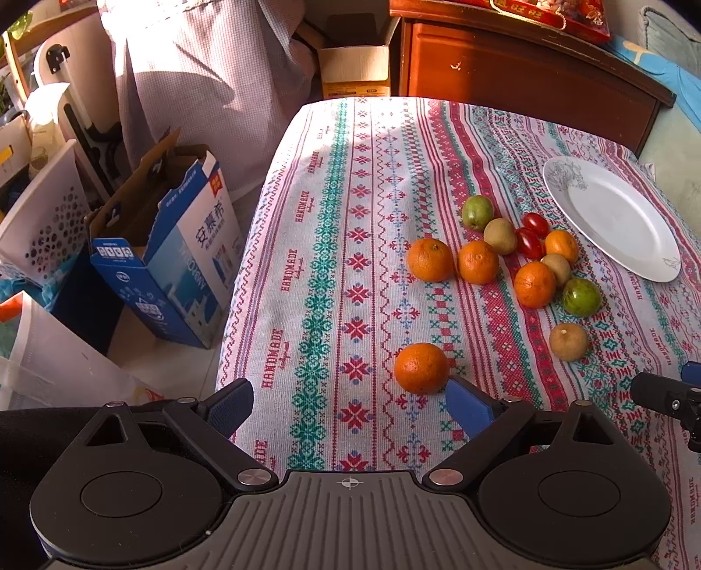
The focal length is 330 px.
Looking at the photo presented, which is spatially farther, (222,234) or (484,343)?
(222,234)

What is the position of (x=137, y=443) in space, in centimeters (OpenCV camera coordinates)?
(-5.3, 3.5, 6.3)

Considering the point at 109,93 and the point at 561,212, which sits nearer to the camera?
the point at 561,212

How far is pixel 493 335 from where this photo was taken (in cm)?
20.3

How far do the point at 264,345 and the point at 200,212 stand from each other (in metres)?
0.369

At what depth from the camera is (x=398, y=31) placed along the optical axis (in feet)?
1.400

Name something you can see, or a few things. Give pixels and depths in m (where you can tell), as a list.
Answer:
- lone orange (421, 367): 0.162 m
- white perforated basket (39, 223)
- blue carton (175, 245): 0.416 m
- patterned cloth (350, 219): 0.265 m

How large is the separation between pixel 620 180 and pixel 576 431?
1.404 feet

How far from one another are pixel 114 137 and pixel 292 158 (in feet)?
1.684

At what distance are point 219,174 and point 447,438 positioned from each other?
0.520 meters

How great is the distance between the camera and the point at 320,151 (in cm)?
32.4

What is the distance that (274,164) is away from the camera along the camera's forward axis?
0.323 m

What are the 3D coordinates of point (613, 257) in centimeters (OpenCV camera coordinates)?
(23.6, -4.1, 22.4)

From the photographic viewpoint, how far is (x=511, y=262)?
0.240 meters

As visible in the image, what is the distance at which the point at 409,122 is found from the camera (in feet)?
1.212

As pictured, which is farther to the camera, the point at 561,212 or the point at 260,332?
the point at 561,212

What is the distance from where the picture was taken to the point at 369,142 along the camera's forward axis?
1.119ft

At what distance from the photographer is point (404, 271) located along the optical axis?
23.1cm
